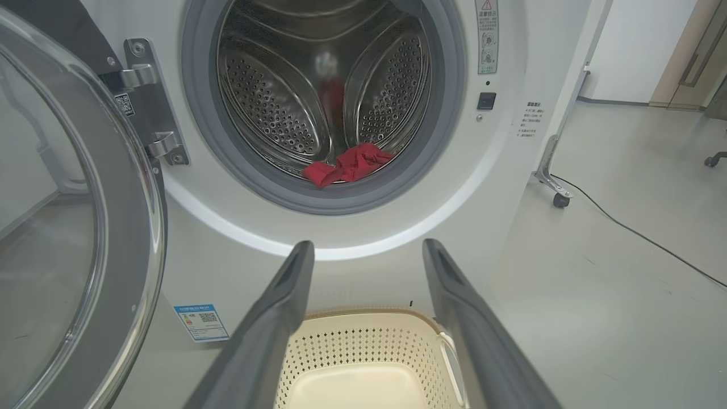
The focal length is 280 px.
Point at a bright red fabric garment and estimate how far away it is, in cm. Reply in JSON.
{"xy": [364, 158], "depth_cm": 44.7}
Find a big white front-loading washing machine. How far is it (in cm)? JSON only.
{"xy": [258, 84], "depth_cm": 61.1}
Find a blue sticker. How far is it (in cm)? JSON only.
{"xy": [197, 316], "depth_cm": 46.4}
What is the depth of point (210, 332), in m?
0.491
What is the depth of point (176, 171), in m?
0.339
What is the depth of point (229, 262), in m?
0.407
